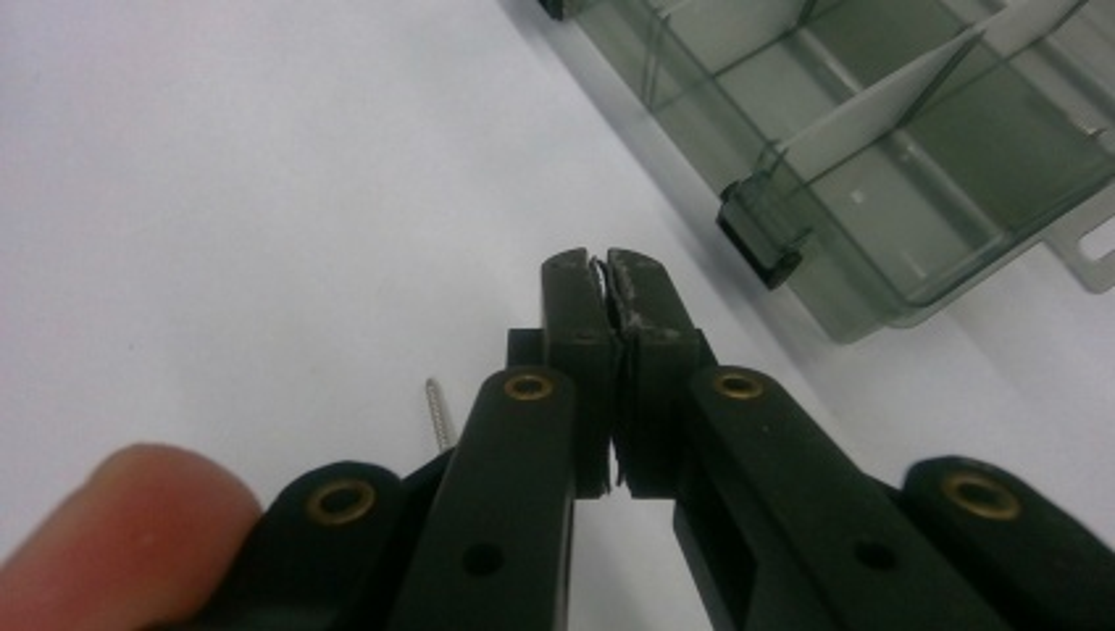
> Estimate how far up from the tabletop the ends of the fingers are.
0.055 meters
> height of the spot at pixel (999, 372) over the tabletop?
0.000 meters
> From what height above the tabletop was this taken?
0.166 meters
